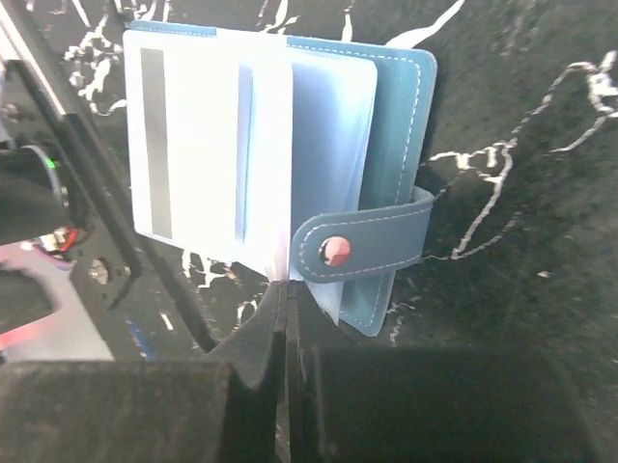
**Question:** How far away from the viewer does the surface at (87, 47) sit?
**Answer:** It's 24.6 cm away.

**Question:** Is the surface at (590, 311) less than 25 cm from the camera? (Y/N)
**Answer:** Y

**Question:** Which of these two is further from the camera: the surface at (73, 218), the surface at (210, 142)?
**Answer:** The surface at (73, 218) is the more distant one.

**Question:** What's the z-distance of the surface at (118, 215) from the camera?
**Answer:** Estimated at 28.2 cm.

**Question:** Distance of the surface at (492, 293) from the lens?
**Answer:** The depth is 13.7 cm.

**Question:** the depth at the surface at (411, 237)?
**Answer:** 13.4 cm.

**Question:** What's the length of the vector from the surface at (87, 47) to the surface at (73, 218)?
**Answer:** 12.2 cm or so.

